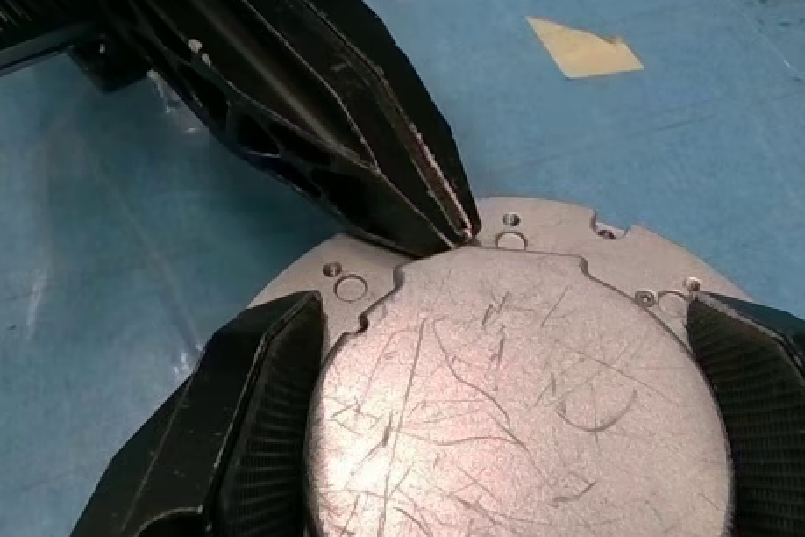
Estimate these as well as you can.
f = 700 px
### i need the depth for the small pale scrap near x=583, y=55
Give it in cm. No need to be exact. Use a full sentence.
From where the picture was taken, the small pale scrap near x=583, y=55 is about 19 cm away.

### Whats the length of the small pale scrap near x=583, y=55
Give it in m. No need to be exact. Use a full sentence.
The true length of the small pale scrap near x=583, y=55, not its pixel size, is 0.03 m.

